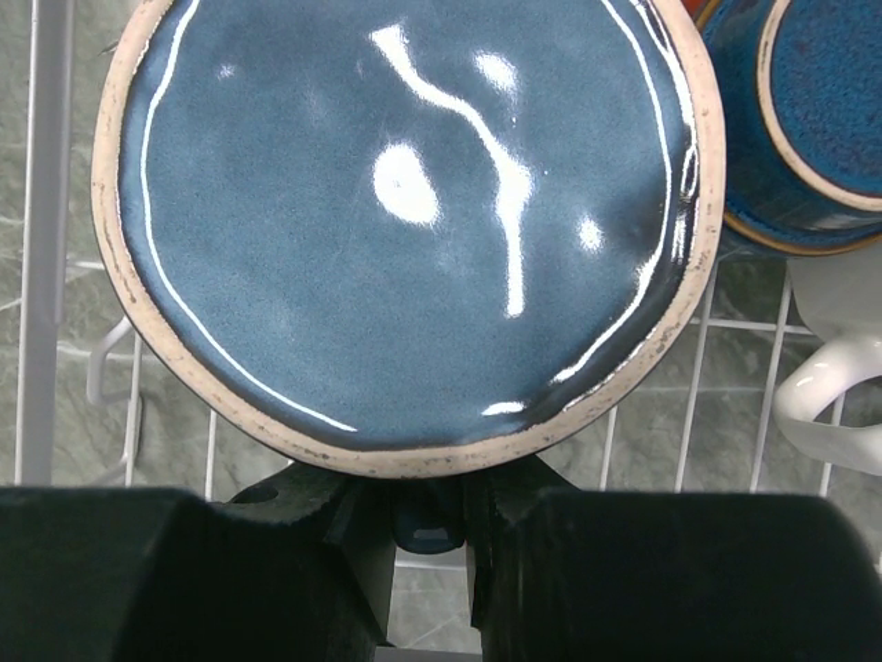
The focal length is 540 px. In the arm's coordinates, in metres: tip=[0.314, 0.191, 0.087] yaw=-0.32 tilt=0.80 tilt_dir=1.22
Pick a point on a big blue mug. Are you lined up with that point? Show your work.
Big blue mug: at (797, 62)
Going straight down, the gripper lands at: (432, 395)
Gap right in the picture ≈ 0.063 m
Gap up in the picture ≈ 0.069 m
Picture right, in the arm's axes = (cos(yaw), sin(yaw)) = (cos(-0.32), sin(-0.32)) = (0.949, -0.315)
Picture up, in the arm's axes = (-sin(yaw), cos(yaw)) = (0.315, 0.949)
Move = gap right · picture right + gap up · picture up = 0.063 · (0.949, -0.315) + 0.069 · (0.315, 0.949) = (0.082, 0.046) m
Target = tip + move = (0.314, 0.191) + (0.082, 0.046) = (0.396, 0.237) m
Length of the move = √(0.082² + 0.046²) = 0.094 m
Lined up (within 0.02 m)? 0.094 ≥ 0.02, so no
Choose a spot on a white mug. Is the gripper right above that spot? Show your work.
White mug: at (837, 290)
Going straight down, the gripper lands at: (432, 395)
Gap right in the picture ≈ 0.115 m
Gap up in the picture ≈ 0.030 m
Picture right, in the arm's axes = (cos(yaw), sin(yaw)) = (cos(-0.32), sin(-0.32)) = (0.949, -0.315)
Picture up, in the arm's axes = (-sin(yaw), cos(yaw)) = (0.315, 0.949)
Move = gap right · picture right + gap up · picture up = 0.115 · (0.949, -0.315) + 0.030 · (0.315, 0.949) = (0.119, -0.008) m
Target = tip + move = (0.314, 0.191) + (0.119, -0.008) = (0.433, 0.183) m
Length of the move = √(0.119² + (-0.008)²) = 0.119 m
Lined up (within 0.02 m)? 0.119 ≥ 0.02, so no
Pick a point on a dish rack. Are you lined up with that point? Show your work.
Dish rack: at (47, 262)
Going straight down, the gripper lands at: (432, 395)
Gap right in the picture ≈ -0.123 m
Gap up in the picture ≈ 0.037 m
Picture right, in the arm's axes = (cos(yaw), sin(yaw)) = (cos(-0.32), sin(-0.32)) = (0.949, -0.315)
Picture up, in the arm's axes = (-sin(yaw), cos(yaw)) = (0.315, 0.949)
Move = gap right · picture right + gap up · picture up = -0.123 · (0.949, -0.315) + 0.037 · (0.315, 0.949) = (-0.105, 0.074) m
Target = tip + move = (0.314, 0.191) + (-0.105, 0.074) = (0.209, 0.265) m
Length of the move = √((-0.105)² + 0.074²) = 0.128 m
Lined up (within 0.02 m)? 0.128 ≥ 0.02, so no
